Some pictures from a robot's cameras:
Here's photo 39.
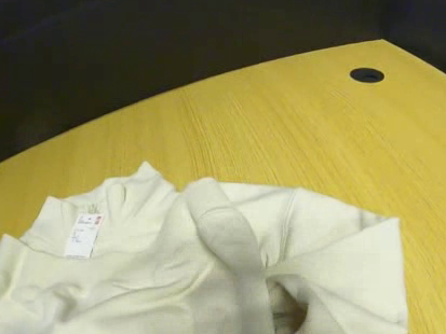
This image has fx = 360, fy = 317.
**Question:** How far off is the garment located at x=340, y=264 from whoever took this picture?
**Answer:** 25.9 centimeters.

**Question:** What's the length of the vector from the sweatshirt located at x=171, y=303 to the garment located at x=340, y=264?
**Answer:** 15.2 centimeters.

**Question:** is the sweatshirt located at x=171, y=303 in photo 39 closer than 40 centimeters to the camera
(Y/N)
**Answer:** Y.

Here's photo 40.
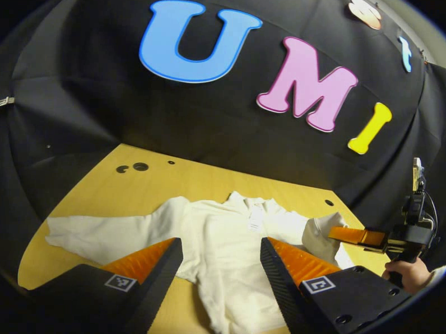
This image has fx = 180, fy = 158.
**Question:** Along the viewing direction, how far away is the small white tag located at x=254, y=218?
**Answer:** 51.6 centimeters.

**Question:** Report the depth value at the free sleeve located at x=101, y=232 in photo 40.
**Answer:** 30.1 centimeters.

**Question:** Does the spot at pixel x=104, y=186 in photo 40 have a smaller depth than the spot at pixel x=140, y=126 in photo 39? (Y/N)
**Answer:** Y.

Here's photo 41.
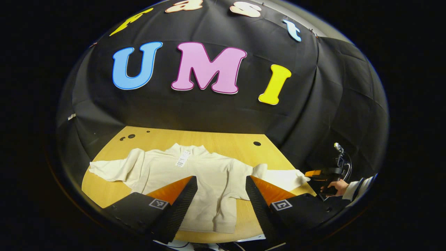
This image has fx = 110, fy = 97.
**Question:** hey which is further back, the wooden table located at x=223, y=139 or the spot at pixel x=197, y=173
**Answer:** The wooden table located at x=223, y=139.

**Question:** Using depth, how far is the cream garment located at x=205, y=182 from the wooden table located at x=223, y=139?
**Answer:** 37.8 centimeters.

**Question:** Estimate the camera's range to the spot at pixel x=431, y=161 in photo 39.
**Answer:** 35.6 centimeters.

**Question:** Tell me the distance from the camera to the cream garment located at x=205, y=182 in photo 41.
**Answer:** 39.3 centimeters.

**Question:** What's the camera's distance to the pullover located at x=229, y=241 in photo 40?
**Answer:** 39.6 centimeters.

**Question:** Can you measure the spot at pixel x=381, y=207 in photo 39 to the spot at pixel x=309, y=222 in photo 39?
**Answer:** 8.1 centimeters.

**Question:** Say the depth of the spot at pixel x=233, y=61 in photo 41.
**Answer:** 49.1 centimeters.

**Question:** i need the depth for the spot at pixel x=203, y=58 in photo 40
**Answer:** 42.1 centimeters.

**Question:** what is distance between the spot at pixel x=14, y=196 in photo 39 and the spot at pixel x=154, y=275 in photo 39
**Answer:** 35.4 centimeters.

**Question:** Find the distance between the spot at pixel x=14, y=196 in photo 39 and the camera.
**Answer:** 51.0 centimeters.

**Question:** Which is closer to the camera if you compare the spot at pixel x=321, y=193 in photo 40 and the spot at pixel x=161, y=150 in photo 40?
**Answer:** The spot at pixel x=161, y=150 in photo 40.

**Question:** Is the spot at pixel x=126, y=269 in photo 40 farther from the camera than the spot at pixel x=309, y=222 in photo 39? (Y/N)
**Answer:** N.

